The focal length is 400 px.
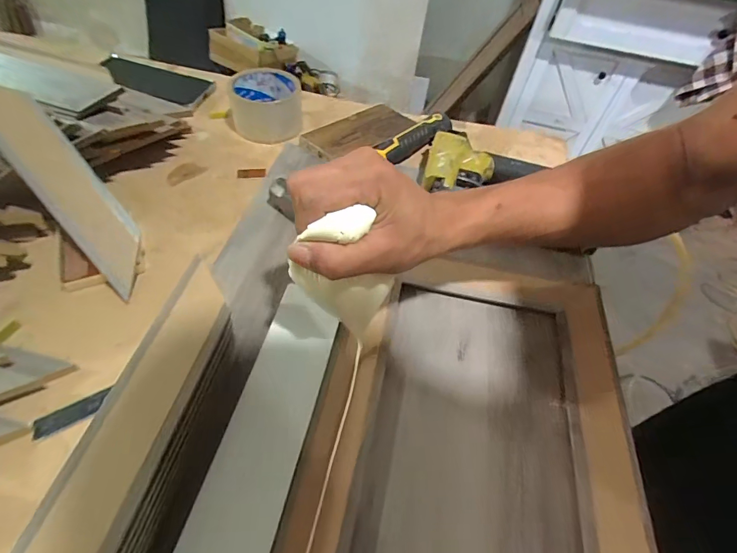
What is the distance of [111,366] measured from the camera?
31.5 centimetres

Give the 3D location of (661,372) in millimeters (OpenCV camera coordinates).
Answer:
(986, 322, 1338)

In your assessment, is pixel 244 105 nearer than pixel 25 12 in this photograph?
Yes

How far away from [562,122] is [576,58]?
0.239 meters

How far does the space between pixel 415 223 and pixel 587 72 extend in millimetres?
1583

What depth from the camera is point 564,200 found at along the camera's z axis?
303mm

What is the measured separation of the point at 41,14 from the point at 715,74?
9.667 ft

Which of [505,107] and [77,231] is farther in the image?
[505,107]

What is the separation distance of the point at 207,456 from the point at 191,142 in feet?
1.300

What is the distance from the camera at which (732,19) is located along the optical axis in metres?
1.186

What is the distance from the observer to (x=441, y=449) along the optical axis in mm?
285

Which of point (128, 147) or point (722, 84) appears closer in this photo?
point (128, 147)

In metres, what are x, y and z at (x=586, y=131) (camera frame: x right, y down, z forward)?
(0.872, -0.580, 1.585)

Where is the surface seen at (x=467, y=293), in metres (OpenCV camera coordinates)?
(0.093, 0.016, 0.373)

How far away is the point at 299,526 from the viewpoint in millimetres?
247

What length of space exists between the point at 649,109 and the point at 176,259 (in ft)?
5.762

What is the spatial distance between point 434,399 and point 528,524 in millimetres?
98

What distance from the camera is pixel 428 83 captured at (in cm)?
206.0

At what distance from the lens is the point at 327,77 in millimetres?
1849

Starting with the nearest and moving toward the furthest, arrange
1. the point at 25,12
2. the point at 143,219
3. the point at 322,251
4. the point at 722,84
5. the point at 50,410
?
the point at 322,251
the point at 50,410
the point at 143,219
the point at 722,84
the point at 25,12

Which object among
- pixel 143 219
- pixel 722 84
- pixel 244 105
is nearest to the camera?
pixel 143 219

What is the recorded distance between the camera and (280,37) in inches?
66.09

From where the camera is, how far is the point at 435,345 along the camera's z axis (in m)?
0.337
